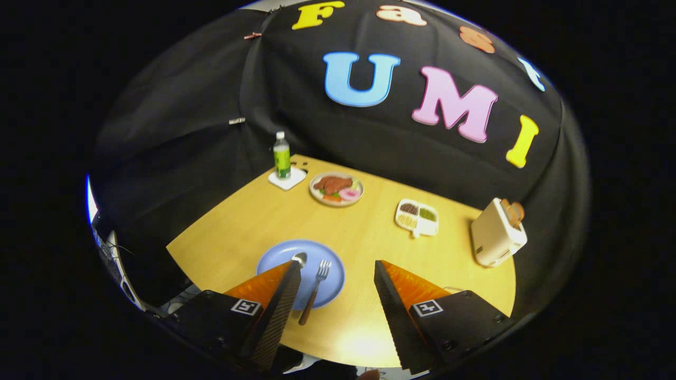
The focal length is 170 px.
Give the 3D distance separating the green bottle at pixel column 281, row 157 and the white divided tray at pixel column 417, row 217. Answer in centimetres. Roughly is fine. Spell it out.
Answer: Fifty-five centimetres
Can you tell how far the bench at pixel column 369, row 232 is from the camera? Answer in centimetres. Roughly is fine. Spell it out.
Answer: Fifty centimetres
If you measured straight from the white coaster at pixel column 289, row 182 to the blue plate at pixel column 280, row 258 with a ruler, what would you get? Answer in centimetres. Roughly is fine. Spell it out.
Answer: Thirty-eight centimetres
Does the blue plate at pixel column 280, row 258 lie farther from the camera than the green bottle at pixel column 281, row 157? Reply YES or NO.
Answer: NO
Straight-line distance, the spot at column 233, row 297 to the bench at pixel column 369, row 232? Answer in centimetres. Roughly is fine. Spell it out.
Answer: Forty-six centimetres
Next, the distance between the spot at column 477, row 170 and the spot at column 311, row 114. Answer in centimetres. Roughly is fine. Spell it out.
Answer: Eighty-five centimetres
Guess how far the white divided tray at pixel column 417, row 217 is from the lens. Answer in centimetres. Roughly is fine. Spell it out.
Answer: Fifty-six centimetres
